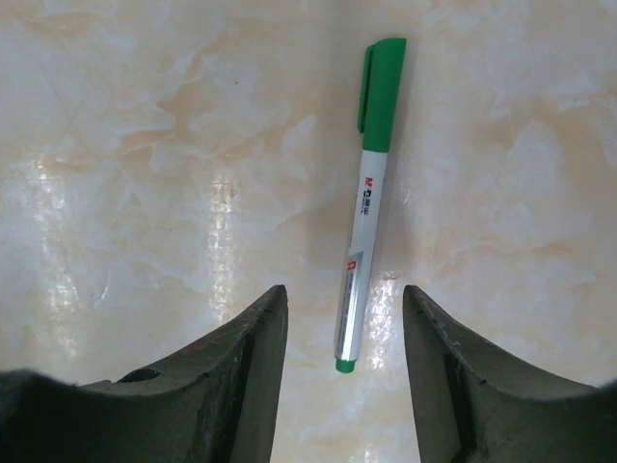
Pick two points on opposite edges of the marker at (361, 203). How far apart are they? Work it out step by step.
Real span ≈ 14.0 cm
Opposite edges: (336, 368), (387, 38)
Apparent span = √((387 - 336)² + (368 - 38)²) = 334 px
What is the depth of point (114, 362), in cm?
19.4
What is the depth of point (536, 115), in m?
0.17
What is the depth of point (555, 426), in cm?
4.2
